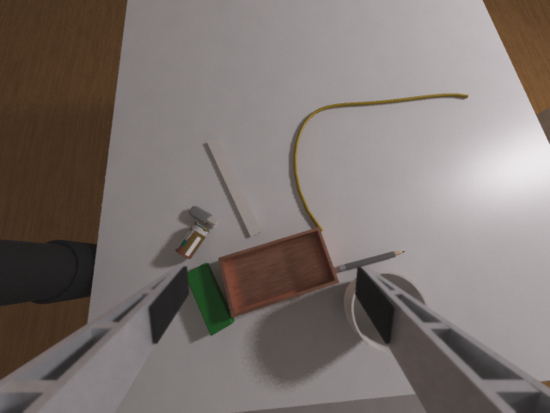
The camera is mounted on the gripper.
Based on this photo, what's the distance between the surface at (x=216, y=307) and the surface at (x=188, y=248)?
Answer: 92 millimeters
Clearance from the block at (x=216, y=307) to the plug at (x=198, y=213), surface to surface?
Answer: 55 millimeters
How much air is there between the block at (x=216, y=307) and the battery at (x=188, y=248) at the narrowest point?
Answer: 16 millimeters
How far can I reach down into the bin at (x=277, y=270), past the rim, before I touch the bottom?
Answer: 30 millimeters
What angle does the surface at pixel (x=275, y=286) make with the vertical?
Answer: 90°
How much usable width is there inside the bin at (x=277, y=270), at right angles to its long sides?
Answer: 71 millimeters
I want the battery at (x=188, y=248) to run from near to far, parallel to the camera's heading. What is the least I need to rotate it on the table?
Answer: 33°
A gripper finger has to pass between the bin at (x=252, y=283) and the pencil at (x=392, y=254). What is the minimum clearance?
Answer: 13 millimeters
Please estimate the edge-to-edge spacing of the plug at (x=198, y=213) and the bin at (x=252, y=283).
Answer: 51 millimeters
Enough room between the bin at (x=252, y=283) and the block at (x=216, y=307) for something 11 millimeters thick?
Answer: No
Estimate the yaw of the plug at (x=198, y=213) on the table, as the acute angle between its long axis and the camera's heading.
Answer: 60°
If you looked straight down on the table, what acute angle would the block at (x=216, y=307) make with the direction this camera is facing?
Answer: 28°
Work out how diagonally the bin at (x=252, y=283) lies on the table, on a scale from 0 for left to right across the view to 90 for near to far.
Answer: 17°
